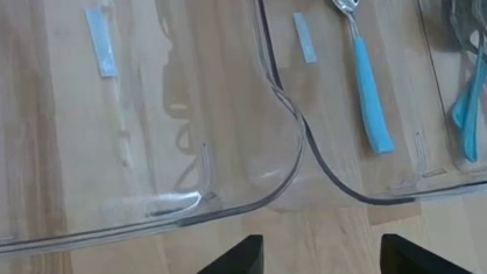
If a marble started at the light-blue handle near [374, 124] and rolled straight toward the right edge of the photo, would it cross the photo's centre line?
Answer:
No
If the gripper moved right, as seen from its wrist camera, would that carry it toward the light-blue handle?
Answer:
Yes
